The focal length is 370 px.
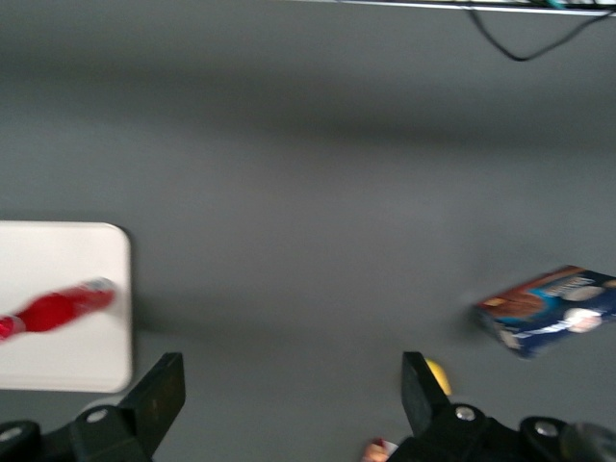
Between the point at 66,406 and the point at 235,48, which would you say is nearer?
the point at 235,48

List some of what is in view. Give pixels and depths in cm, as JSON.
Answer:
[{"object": "tray", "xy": [58, 279], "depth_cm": 57.7}, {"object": "bottle", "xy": [53, 310], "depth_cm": 45.9}]

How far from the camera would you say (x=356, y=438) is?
0.58 metres

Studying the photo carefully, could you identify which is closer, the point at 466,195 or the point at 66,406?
the point at 466,195

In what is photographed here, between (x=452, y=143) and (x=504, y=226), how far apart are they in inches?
5.80

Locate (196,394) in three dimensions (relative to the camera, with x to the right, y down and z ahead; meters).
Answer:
(-0.183, 0.258, 0.584)

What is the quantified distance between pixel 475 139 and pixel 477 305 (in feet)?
0.82

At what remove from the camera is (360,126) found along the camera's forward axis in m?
0.55

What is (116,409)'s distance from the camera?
0.10 metres

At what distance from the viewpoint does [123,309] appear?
576 mm

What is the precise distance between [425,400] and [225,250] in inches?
19.50

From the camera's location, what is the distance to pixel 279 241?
0.57 m

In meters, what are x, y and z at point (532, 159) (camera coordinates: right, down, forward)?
(0.328, -0.108, 0.548)

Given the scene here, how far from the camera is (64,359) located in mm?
583

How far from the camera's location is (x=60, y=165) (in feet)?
1.87

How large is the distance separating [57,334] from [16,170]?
0.26 metres

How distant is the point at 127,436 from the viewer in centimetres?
8.9
